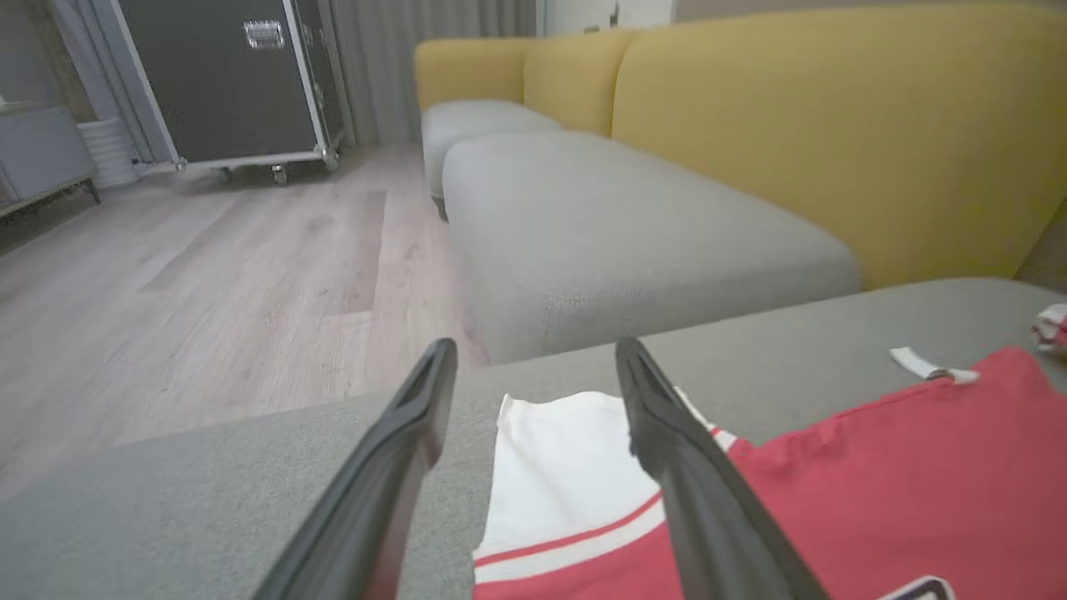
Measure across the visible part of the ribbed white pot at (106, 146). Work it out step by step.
Real size: about 34.2 cm
Edge pixels: (99, 121), (118, 186)
Size in pixels = sqrt((118 - 99)^2 + (186 - 121)^2) = 68 px
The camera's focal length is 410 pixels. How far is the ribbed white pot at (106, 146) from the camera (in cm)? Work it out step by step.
Distance = focal length * real size / size in pixels = 410 * 34.2 / 68 = 206.2 cm
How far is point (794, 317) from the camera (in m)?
0.412
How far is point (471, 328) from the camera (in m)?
1.042
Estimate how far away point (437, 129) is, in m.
1.615
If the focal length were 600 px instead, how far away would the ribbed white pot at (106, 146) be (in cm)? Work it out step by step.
Distance = focal length * real size / size in pixels = 600 * 34.2 / 68 = 301.8 cm
